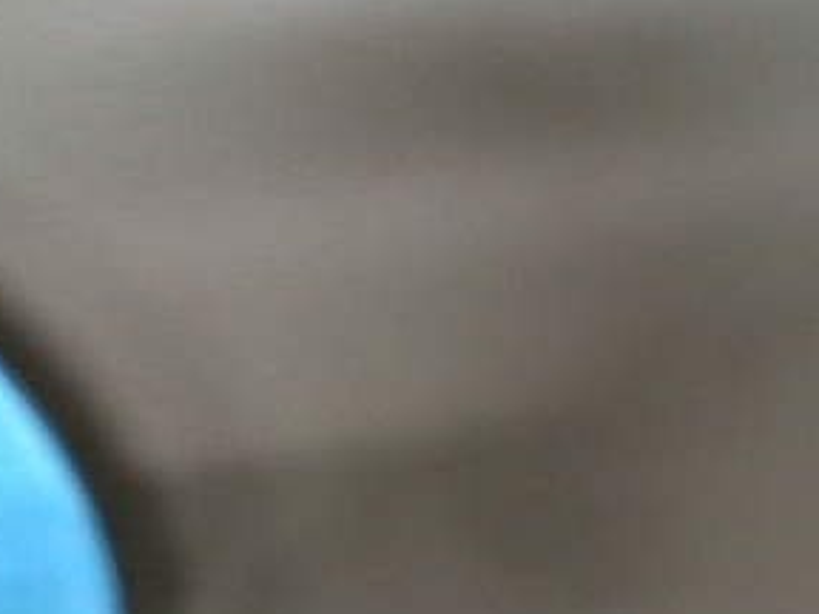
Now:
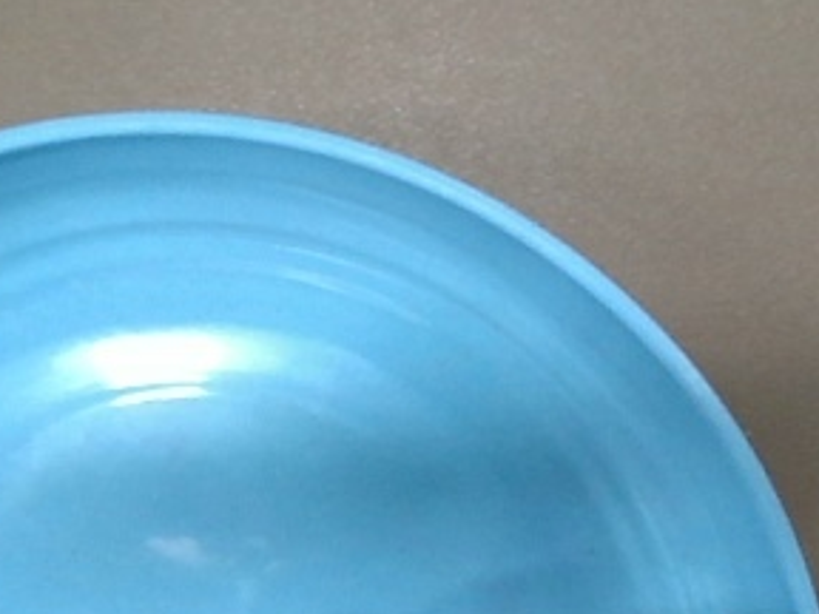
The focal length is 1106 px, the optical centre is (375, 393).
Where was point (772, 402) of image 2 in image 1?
[133, 368]
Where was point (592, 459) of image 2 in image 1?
out of view
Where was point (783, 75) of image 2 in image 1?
[128, 133]
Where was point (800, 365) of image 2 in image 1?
[152, 345]
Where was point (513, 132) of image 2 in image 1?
out of view
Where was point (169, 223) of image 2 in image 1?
out of view
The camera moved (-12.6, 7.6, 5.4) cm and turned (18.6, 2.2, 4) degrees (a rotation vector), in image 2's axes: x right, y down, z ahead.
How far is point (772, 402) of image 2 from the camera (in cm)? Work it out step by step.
Match in image 1: (133, 368)
Lens distortion: small
With the camera's turn undone = (133, 368) rotated by (-18.6, -2.2, -4) degrees = (86, 759)
Shift in x = 86 - 772 = -686 px
Pixels from centre = 86 - 375 = -289 px
Depth = (focal length * move right - pixels from centre * move ahead) / shift = (1106 * (-12.6) - (-289) * 5.4) / (-686) = (-13935.6 - (-1560.6)) / (-686) = -12375 / (-686) = 18.0 cm
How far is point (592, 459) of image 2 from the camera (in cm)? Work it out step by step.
Match in image 1: out of view, so can't triangulate
Depth by eye: about 17.0 cm
